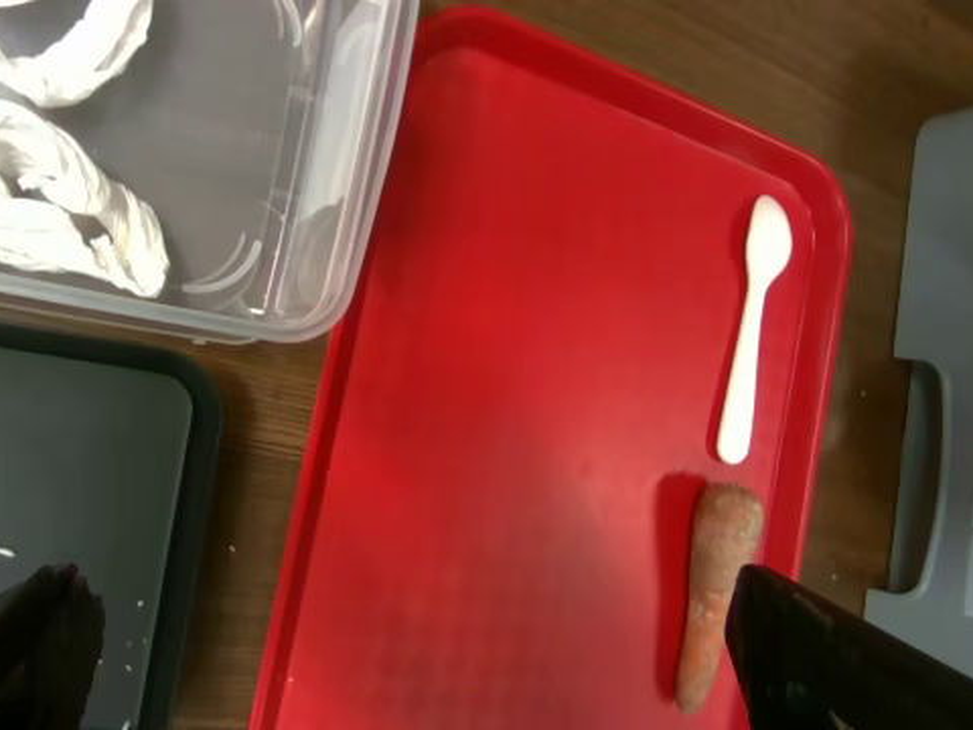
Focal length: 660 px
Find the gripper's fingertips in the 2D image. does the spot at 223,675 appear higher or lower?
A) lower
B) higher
A)
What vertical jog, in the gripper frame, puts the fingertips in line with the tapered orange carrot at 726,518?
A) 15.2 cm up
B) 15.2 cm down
B)
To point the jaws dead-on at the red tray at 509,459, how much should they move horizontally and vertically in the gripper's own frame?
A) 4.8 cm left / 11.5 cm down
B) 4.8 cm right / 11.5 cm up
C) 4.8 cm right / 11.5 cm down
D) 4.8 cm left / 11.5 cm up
C)
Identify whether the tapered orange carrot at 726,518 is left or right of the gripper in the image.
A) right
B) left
A)
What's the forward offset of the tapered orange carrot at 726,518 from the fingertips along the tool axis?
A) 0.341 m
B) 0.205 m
B)
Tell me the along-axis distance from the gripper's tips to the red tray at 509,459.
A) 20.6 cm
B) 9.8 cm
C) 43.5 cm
A)
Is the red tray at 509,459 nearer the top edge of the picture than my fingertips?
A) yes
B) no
A)
